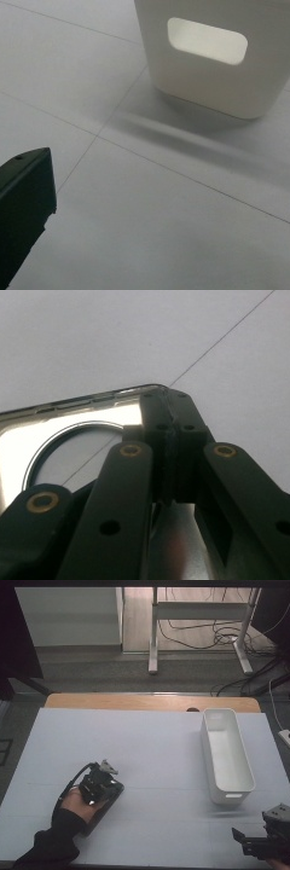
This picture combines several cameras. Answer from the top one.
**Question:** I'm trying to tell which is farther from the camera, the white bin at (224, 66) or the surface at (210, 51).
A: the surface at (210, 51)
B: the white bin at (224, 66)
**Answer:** A

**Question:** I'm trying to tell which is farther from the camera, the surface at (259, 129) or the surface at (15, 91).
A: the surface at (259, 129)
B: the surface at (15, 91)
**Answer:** B

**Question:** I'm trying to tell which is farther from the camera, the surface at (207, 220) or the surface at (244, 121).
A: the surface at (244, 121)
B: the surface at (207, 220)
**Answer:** A

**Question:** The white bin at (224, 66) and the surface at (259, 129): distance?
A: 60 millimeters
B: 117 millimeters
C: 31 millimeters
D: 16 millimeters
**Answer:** A

